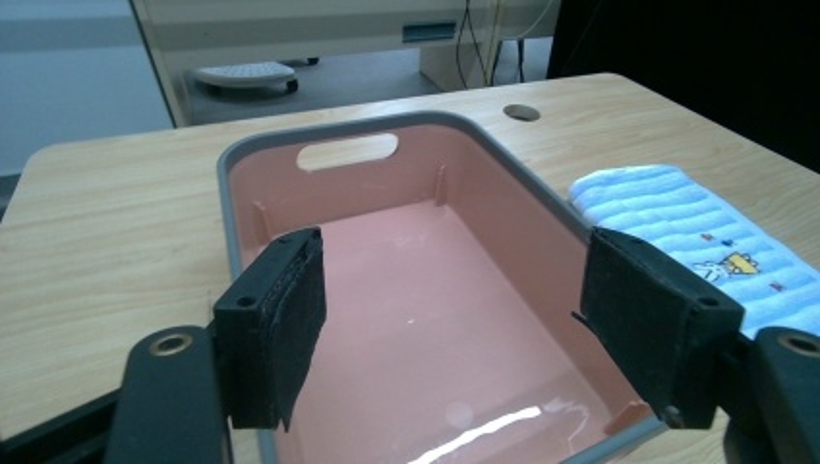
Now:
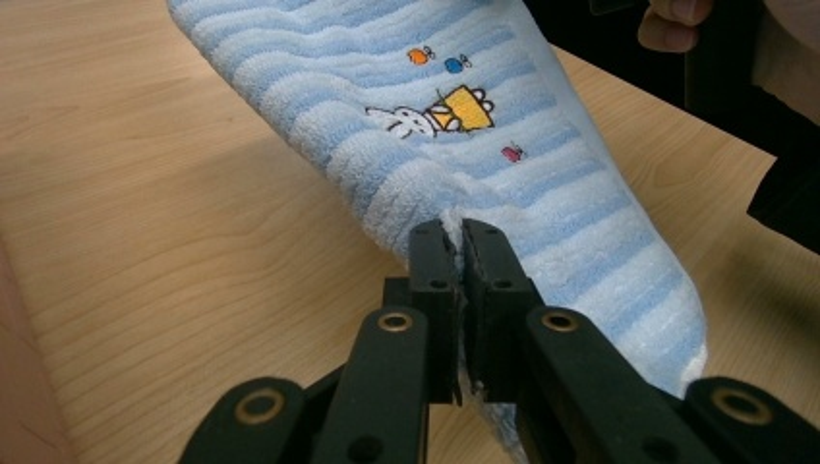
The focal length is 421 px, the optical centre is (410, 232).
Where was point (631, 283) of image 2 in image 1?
out of view
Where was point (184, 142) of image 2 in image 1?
hidden
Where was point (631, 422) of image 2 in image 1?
on the gripper
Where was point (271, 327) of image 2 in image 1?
hidden
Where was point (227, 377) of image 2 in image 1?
hidden
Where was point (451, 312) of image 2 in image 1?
on the gripper
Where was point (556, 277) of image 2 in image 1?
out of view
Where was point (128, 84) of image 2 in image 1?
hidden
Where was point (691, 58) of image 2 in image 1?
out of view
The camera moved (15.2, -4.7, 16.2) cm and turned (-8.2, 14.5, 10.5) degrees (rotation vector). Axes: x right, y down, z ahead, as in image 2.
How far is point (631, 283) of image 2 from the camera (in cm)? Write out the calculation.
Same point in image 1: out of view, so can't triangulate
Depth by eye ≈ 15.4 cm
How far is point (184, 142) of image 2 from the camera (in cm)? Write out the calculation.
Same point in image 1: hidden, so can't triangulate
Depth by eye ≈ 25.6 cm
